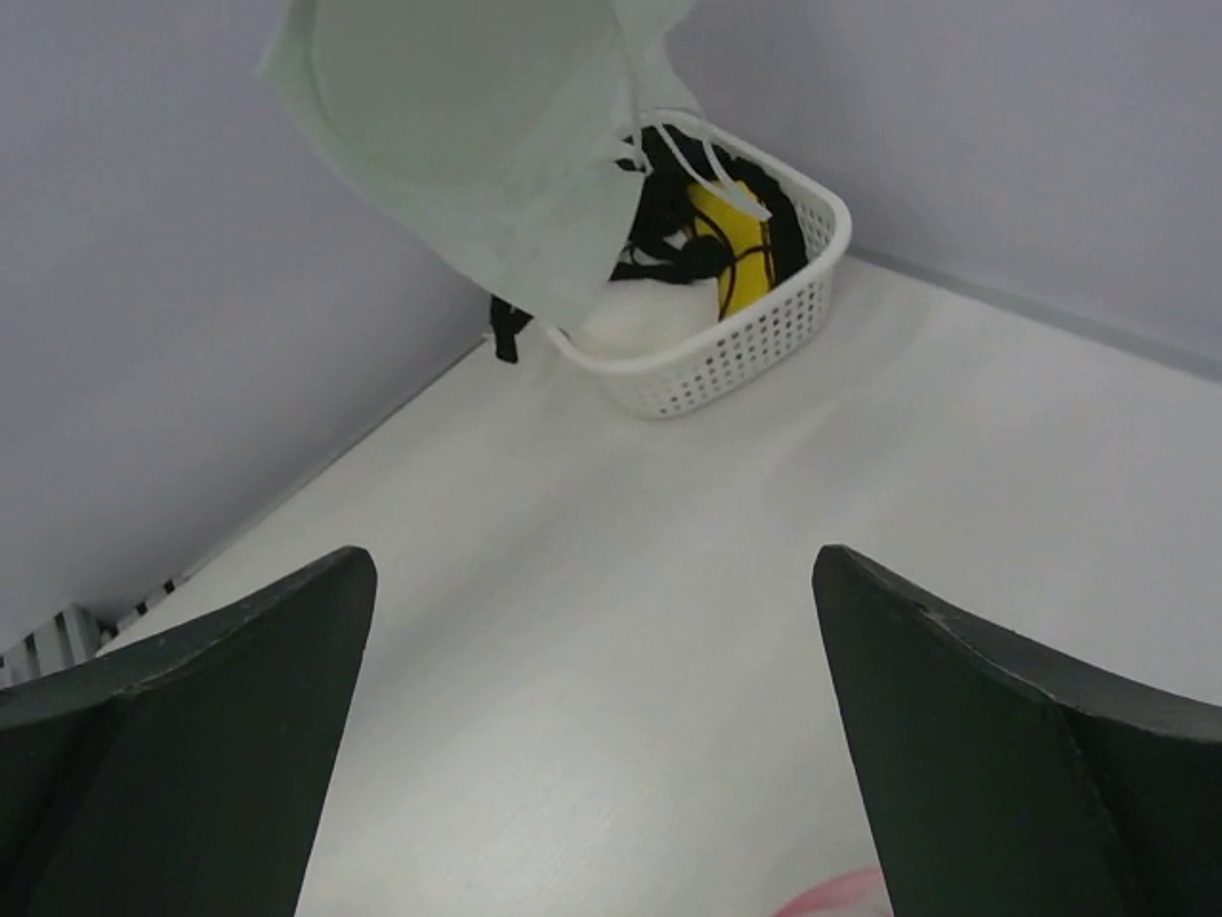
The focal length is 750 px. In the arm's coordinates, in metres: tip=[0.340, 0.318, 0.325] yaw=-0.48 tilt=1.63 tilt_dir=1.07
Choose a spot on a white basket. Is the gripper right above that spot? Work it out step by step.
White basket: at (669, 383)
Spot straight below the gripper: below the picture
Offset right in the picture ≈ -0.019 m
Offset up in the picture ≈ 0.332 m
Picture right, in the arm's axes = (cos(yaw), sin(yaw)) = (cos(-0.48), sin(-0.48)) = (0.887, -0.462)
Picture up, in the arm's axes = (-sin(yaw), cos(yaw)) = (0.462, 0.887)
Move = offset right × picture right + offset up × picture up = -0.019 × (0.887, -0.462) + 0.332 × (0.462, 0.887) = (0.137, 0.303) m
Target = tip + move = (0.340, 0.318) + (0.137, 0.303) = (0.477, 0.621) m
Distance to move = √(0.137² + 0.303²) = 0.333 m
Lined up (within 0.02 m)? 0.333 ≥ 0.02, so no
